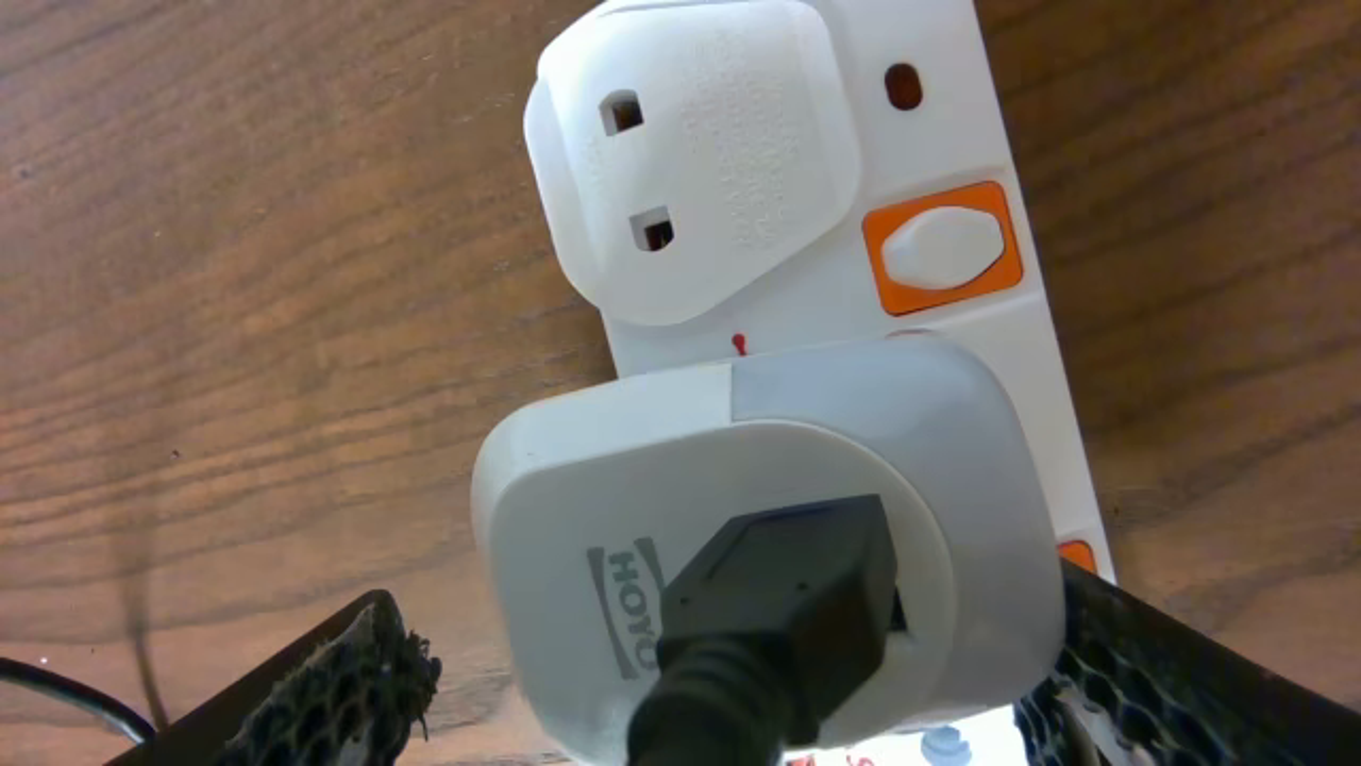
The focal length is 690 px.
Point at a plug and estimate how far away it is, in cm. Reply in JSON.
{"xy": [692, 130], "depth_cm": 9.9}
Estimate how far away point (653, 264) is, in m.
0.102
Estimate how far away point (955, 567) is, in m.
0.070
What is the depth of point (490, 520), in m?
0.084
